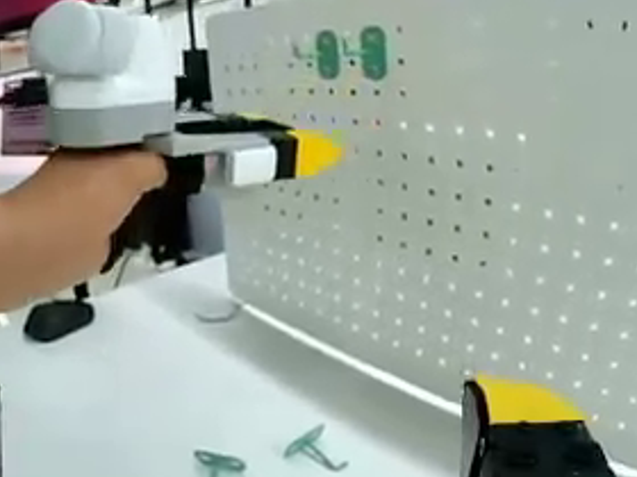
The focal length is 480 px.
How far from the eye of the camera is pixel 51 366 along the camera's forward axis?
476mm

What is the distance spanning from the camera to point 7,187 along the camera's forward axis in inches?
31.27

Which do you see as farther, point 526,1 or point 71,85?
point 526,1

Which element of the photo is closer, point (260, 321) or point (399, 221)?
point (399, 221)

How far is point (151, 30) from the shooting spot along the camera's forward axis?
216 mm

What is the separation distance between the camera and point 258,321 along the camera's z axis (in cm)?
59.7

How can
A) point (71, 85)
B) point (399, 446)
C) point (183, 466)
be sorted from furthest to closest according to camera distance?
point (399, 446)
point (183, 466)
point (71, 85)

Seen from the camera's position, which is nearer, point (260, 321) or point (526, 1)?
point (526, 1)

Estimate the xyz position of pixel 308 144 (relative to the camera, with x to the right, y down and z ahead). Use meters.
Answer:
(-0.006, -0.059, 0.296)

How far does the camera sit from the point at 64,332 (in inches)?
21.15

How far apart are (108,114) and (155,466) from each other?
0.300 metres

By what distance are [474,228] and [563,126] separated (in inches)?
4.24

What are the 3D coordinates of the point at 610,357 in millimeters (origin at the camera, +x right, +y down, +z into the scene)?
(222, 96, 307)

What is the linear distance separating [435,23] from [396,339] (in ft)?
0.933

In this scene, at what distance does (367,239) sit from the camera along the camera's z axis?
447mm

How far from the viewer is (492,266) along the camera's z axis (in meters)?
0.363

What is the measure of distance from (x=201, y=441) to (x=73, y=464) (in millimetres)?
115

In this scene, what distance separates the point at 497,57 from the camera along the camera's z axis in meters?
0.307

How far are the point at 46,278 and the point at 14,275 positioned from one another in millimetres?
18

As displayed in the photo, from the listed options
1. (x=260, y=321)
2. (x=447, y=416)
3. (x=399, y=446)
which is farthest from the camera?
(x=260, y=321)

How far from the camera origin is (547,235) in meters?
0.323

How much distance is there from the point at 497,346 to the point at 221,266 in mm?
483

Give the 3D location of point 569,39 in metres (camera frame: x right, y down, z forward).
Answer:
(0.172, -0.120, 0.267)
